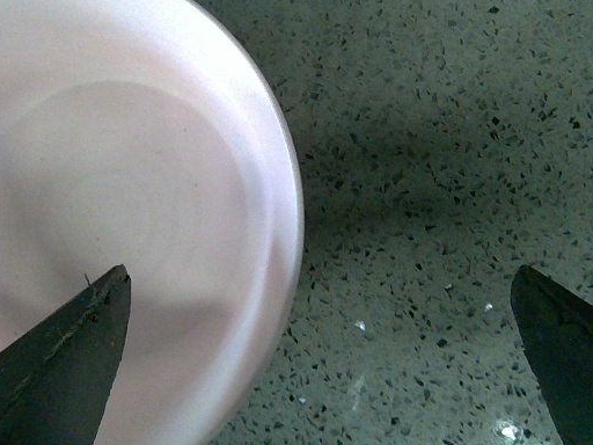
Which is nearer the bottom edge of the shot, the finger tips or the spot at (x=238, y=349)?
the spot at (x=238, y=349)
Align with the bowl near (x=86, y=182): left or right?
left
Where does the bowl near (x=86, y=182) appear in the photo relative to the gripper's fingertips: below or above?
above
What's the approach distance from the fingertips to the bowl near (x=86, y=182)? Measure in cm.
4.2
